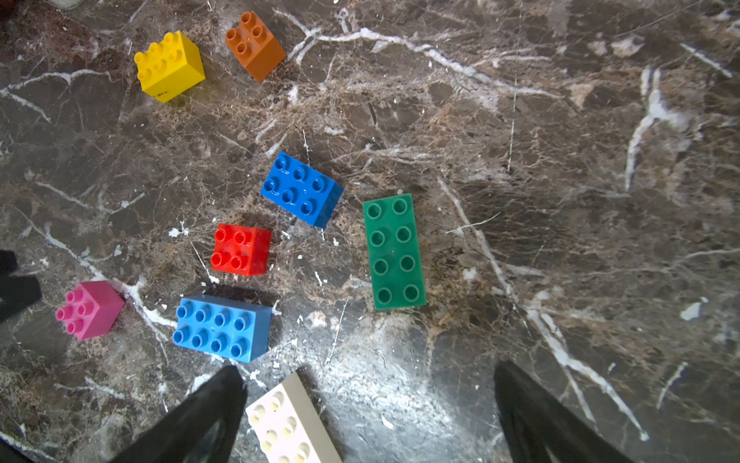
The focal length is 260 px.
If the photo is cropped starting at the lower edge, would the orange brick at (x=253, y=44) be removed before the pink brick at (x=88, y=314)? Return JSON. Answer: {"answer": "no"}
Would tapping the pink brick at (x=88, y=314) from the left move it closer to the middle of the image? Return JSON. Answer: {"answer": "yes"}
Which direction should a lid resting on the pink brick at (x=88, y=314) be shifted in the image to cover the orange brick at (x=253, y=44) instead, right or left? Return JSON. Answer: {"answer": "right"}
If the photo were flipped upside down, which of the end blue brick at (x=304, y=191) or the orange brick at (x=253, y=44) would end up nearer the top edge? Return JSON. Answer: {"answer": "the end blue brick"}
